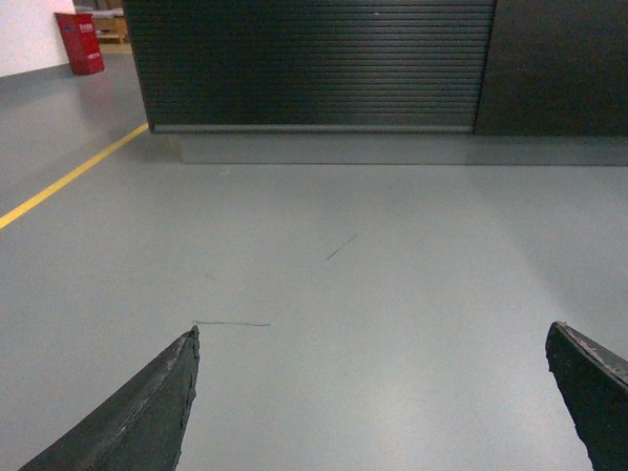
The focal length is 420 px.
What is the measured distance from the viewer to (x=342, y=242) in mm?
1269

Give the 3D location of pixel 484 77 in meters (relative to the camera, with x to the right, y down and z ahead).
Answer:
(0.642, -0.594, 1.570)

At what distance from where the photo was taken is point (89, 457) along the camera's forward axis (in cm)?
6.7

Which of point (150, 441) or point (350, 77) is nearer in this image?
point (150, 441)

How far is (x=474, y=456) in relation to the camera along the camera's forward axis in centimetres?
67.4

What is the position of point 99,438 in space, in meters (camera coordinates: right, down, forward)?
(-0.036, 0.034, 0.070)

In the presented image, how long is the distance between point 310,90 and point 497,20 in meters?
0.712

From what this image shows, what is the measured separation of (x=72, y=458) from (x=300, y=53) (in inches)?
66.26

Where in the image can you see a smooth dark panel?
(567, 59)

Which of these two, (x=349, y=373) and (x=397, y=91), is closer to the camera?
(x=349, y=373)

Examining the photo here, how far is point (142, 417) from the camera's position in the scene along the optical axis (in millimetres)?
78

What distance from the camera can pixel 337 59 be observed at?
159.1 cm

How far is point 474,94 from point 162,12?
1.197 meters

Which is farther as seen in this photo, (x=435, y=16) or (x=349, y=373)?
(x=435, y=16)

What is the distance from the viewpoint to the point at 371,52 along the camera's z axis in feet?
5.155

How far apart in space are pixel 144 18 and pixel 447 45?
1116mm

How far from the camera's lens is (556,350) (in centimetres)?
9.2

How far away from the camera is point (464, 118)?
1.656 metres
